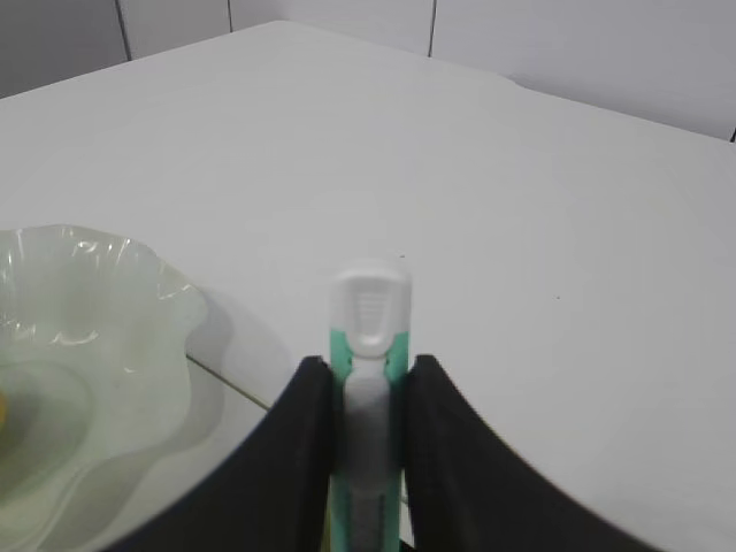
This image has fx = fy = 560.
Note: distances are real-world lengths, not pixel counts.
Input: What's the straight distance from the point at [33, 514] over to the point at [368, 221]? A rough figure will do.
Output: 30 centimeters
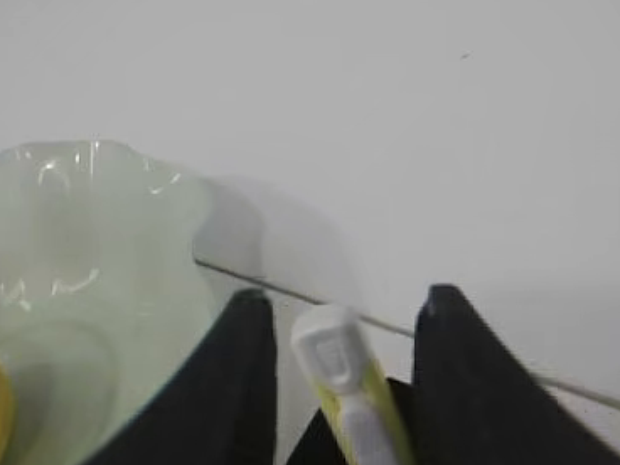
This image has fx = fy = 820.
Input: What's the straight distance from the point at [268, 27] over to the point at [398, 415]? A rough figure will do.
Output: 37 centimeters
